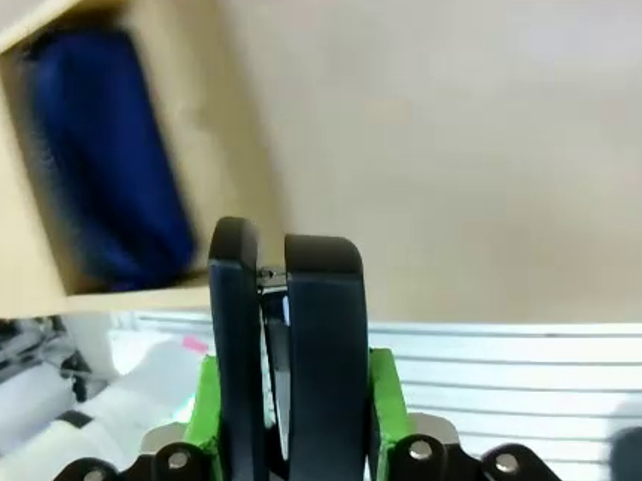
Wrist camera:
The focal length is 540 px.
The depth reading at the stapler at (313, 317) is 4.8 in.
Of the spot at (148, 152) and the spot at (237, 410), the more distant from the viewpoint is the spot at (148, 152).
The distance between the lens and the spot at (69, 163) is 14.6 in.
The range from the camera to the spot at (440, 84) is 12.8 in.
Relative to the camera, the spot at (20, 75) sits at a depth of 15.5 in.
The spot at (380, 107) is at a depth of 13.6 in.
